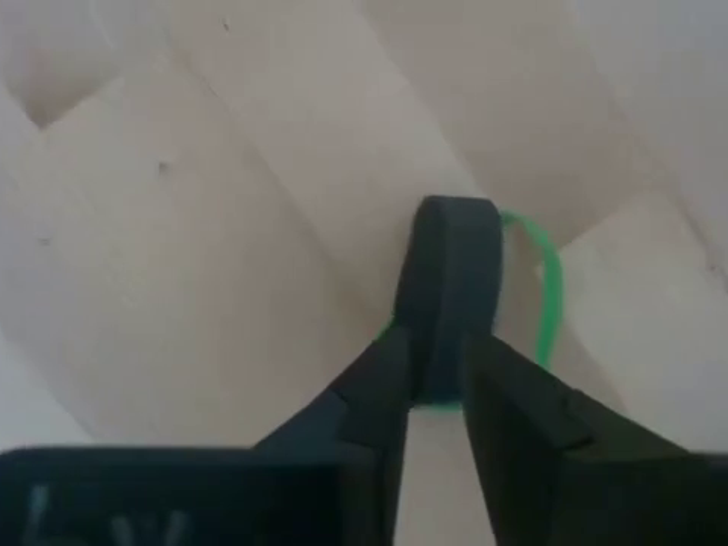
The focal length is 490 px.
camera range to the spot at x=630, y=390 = 0.146 metres
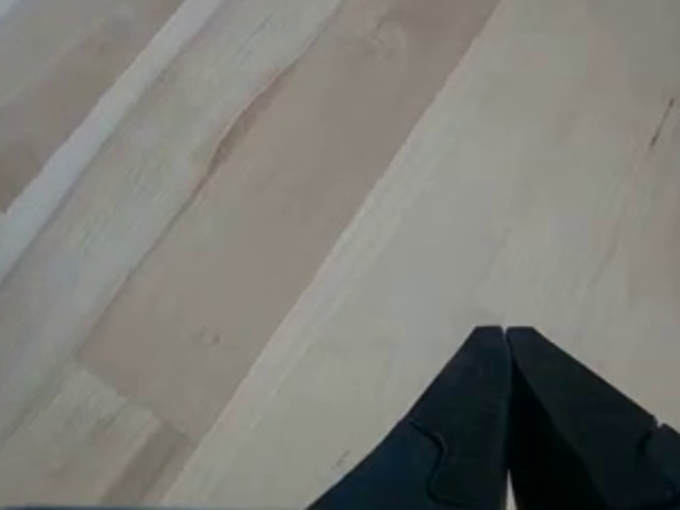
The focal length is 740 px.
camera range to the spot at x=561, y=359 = 0.091 metres
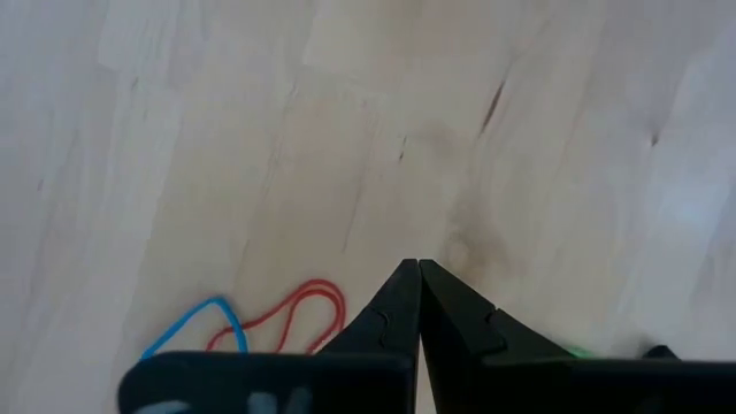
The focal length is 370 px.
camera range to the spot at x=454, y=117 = 0.187 metres
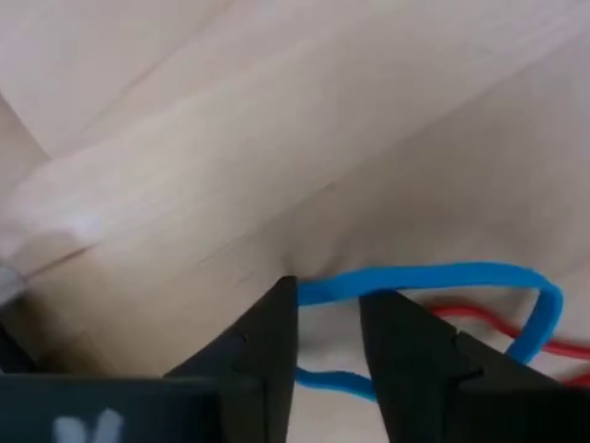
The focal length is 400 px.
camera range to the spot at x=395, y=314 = 0.082 metres
